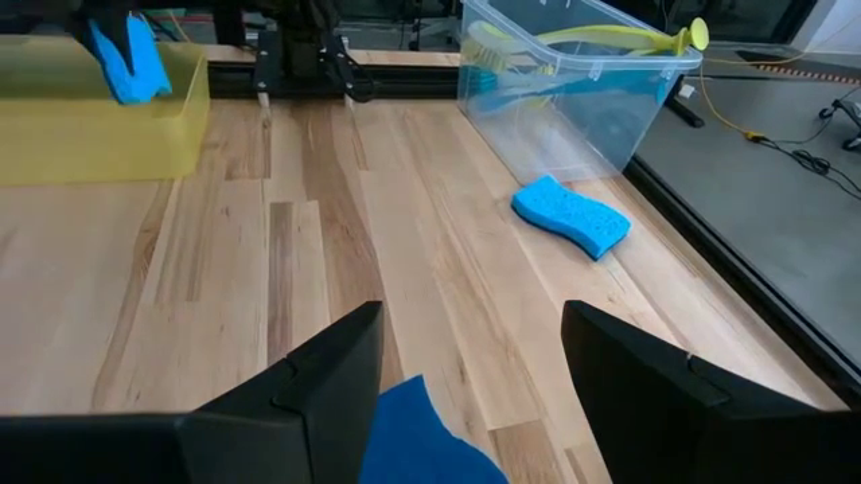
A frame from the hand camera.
- the 3d offset from hand to the yellow tray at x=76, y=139 in hand frame
A: 32.3 centimeters left, 0.9 centimeters up, 28.0 centimeters forward
B: 32.3 centimeters right, 0.9 centimeters up, 28.0 centimeters forward
- A
- I'm aiming for the blue sponge at x=552, y=207: left or right from here?
A: right
B: left
- A
- What advance is still needed to bring the fingertips level with the blue sponge at x=552, y=207?
A: 50.7 centimeters
B: 20.5 centimeters
C: 32.2 centimeters
D: 79.7 centimeters
- C
